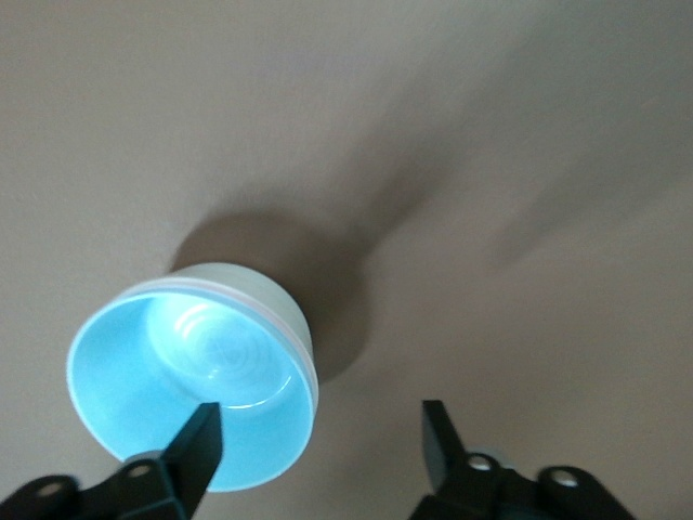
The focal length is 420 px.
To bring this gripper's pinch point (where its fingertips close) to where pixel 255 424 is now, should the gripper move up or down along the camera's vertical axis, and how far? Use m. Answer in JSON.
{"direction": "down", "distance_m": 0.031}

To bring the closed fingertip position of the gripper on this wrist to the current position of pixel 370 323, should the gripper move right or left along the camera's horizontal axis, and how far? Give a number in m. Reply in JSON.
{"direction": "right", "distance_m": 0.023}

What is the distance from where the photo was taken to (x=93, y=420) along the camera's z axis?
0.19 meters

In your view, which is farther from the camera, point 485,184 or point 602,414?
point 602,414

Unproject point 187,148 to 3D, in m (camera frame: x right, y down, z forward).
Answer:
(-0.080, -0.056, 0.207)

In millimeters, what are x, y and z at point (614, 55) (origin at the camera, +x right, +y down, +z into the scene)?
(112, -87, 175)

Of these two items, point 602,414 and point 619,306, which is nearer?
point 619,306

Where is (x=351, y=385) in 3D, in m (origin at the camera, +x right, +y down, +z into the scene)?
(0.001, 0.074, 0.252)

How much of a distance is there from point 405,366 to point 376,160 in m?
0.12

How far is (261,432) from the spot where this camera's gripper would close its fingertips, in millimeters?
79

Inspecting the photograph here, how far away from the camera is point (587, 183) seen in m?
0.20

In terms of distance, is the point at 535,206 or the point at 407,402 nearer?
the point at 535,206

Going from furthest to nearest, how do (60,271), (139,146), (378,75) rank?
(60,271)
(139,146)
(378,75)

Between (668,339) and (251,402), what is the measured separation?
0.23 m

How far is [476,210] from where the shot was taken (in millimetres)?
206

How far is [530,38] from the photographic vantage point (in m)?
0.17

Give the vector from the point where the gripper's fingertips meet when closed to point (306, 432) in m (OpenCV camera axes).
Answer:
(-0.009, 0.020, 0.032)

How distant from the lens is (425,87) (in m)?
0.19

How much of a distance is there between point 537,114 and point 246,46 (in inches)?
5.28

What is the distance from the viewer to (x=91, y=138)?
208 millimetres

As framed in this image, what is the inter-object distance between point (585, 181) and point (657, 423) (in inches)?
6.10

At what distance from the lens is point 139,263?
0.23 metres

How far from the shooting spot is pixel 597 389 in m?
0.24

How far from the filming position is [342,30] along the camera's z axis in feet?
0.59

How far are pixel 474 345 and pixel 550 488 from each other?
14.0cm

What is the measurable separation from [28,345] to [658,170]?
1.198ft

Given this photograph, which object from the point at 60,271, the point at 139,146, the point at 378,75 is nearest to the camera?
the point at 378,75
